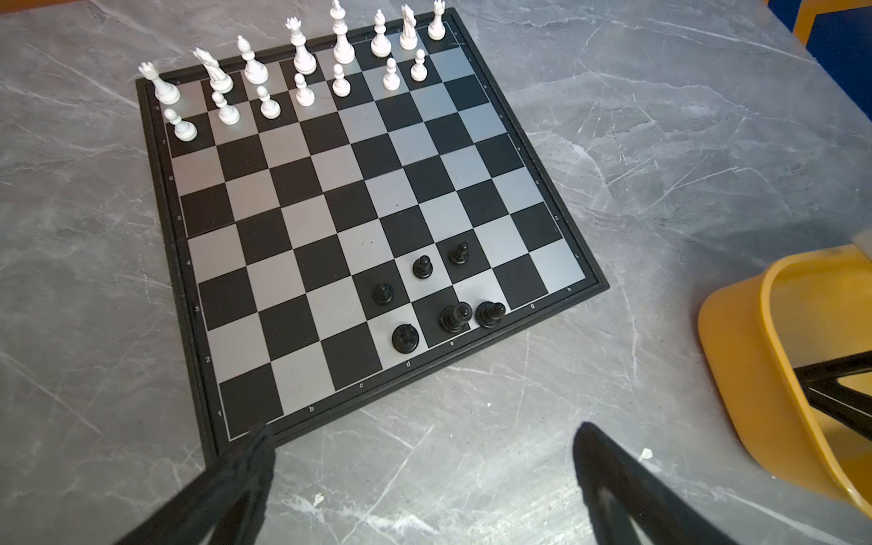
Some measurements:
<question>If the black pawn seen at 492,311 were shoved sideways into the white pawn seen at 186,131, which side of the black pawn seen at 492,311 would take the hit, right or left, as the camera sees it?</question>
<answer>Left.</answer>
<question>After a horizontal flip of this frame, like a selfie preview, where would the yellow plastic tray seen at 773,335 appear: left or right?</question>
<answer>Left.</answer>
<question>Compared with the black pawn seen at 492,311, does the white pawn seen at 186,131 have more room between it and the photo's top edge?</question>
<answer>No.</answer>
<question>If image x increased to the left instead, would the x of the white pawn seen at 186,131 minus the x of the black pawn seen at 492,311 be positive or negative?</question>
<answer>Positive.</answer>
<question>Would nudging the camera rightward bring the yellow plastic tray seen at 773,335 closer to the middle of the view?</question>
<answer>Yes.</answer>
